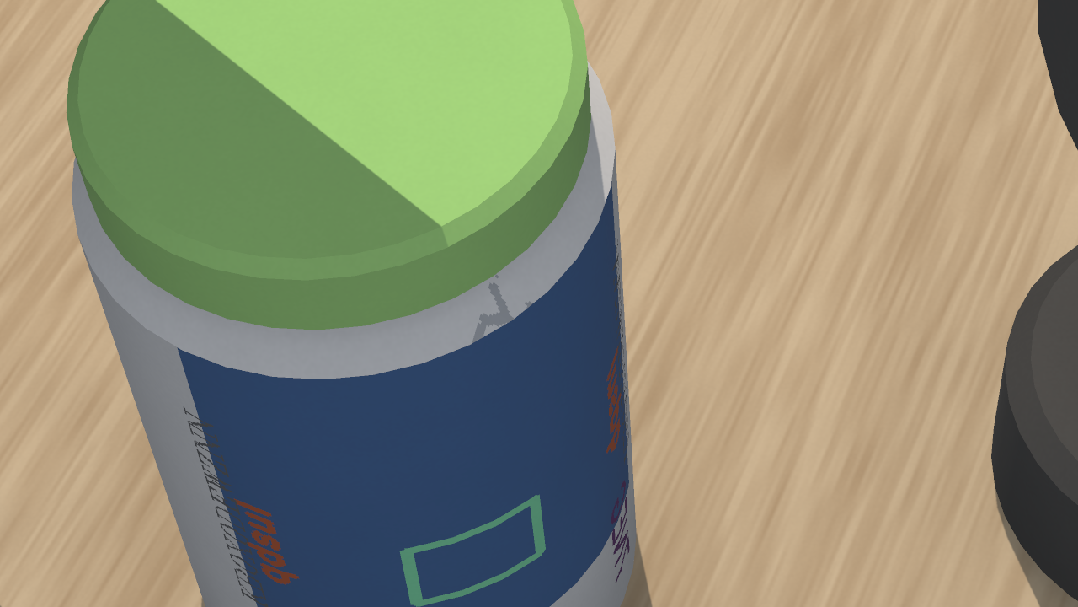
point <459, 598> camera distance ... 37.8 centimeters
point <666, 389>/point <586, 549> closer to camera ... Point <586, 549>
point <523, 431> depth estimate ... 35.3 centimeters
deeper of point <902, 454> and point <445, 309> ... Point <902, 454>
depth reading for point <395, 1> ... 34.1 centimeters
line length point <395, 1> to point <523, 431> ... 6.5 centimeters
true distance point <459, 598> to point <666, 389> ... 9.4 centimeters
